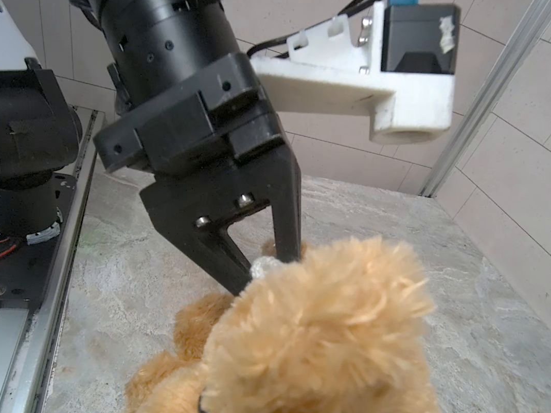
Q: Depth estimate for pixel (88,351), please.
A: 293 mm
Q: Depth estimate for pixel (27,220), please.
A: 343 mm
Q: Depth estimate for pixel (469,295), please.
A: 555 mm
